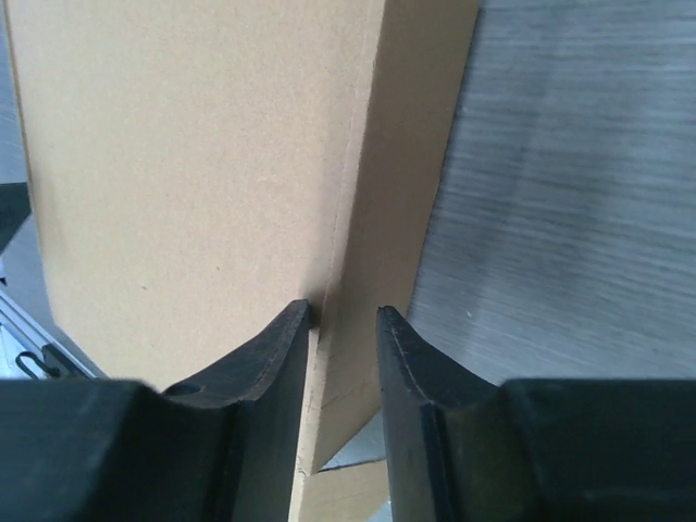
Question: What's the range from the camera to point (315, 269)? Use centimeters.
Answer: Relative to the camera, point (315, 269) sits at a depth of 14.2 cm.

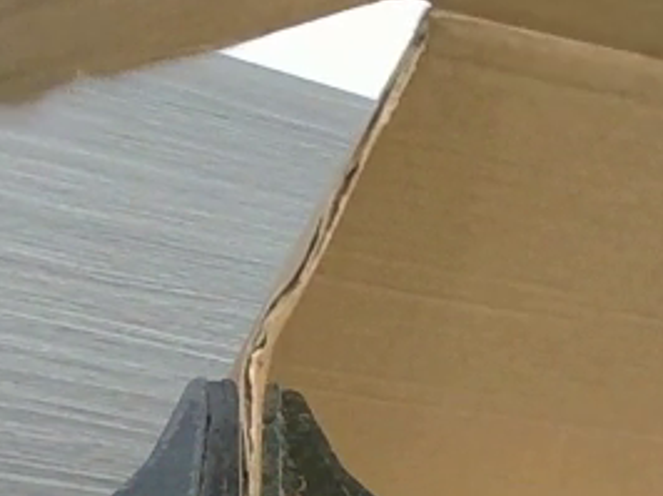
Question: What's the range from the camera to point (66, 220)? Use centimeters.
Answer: Relative to the camera, point (66, 220) sits at a depth of 39.3 cm.

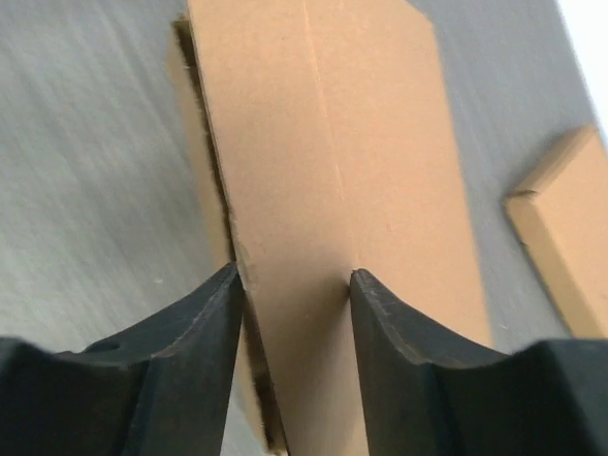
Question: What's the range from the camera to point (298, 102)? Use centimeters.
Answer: Relative to the camera, point (298, 102) sits at a depth of 14.5 cm.

